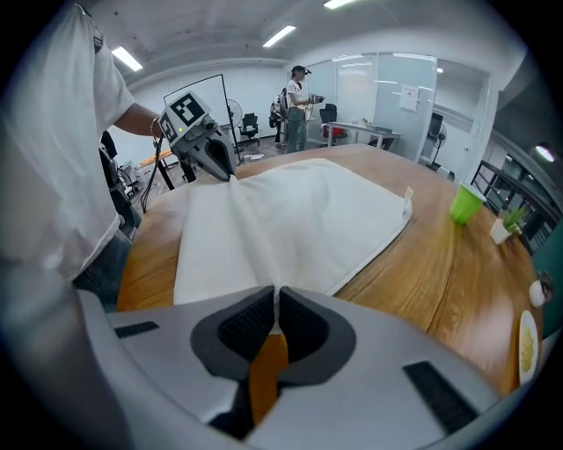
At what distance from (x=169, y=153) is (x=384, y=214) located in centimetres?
201.0

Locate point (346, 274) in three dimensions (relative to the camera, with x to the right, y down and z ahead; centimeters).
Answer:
(7.1, 5.7, 12.7)

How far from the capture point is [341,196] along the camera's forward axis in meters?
0.23

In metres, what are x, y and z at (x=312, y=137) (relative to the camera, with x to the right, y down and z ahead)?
(1.037, -2.626, 3.665)

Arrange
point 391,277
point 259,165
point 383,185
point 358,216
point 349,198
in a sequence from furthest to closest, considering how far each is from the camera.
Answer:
point 259,165 > point 383,185 > point 349,198 > point 358,216 > point 391,277

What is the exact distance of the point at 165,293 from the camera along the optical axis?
0.12m

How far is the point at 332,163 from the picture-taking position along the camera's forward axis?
0.35m

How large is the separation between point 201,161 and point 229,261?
0.21 metres

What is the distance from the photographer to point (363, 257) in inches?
5.46

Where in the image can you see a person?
(299, 105)

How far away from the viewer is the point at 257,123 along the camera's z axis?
13.154 ft

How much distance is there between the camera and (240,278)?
0.13 meters

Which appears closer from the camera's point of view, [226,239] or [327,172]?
[226,239]

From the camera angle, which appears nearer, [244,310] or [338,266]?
[244,310]

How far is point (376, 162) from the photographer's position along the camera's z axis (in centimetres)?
38.4

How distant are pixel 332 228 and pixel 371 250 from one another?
0.06 meters

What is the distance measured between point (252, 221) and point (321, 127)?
3.64 metres

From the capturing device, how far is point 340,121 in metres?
2.83
